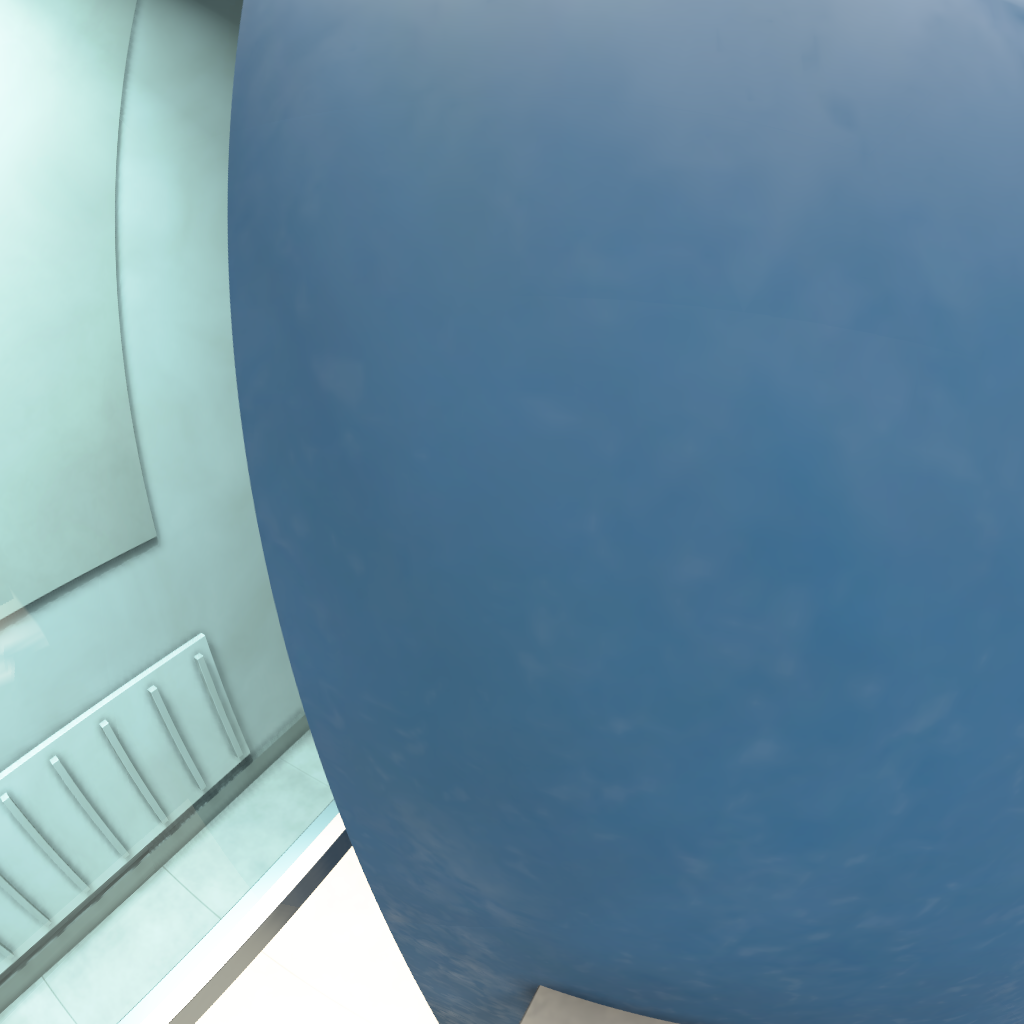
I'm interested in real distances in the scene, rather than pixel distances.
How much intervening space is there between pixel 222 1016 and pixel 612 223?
65.42 inches

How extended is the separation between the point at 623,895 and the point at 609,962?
12.7 cm

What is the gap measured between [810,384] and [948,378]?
43mm

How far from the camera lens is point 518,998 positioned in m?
0.413

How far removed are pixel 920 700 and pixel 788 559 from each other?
81mm

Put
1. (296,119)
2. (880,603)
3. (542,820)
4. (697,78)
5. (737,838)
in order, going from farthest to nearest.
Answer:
(542,820), (737,838), (296,119), (880,603), (697,78)

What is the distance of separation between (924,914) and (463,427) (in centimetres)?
35.3

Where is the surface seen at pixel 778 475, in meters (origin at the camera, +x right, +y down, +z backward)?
(0.078, -0.011, -0.141)

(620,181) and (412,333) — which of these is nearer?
(620,181)

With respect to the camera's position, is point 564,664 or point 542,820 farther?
point 542,820

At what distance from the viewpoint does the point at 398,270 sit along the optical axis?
16.8 cm

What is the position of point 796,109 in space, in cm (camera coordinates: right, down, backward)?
(7.7, -10.9, -9.9)

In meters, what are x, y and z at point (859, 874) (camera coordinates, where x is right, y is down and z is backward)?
(0.171, 0.178, -0.177)

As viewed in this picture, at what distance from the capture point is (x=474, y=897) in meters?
0.321

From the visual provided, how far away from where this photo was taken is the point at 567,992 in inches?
13.93

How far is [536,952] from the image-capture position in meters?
0.330

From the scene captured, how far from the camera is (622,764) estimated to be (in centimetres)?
20.8

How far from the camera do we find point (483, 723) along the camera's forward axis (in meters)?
0.233

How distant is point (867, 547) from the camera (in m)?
0.136

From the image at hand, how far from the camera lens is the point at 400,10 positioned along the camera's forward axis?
127mm

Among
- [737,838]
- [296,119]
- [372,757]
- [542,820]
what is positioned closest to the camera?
[296,119]

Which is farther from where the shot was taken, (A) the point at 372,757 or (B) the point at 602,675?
(A) the point at 372,757
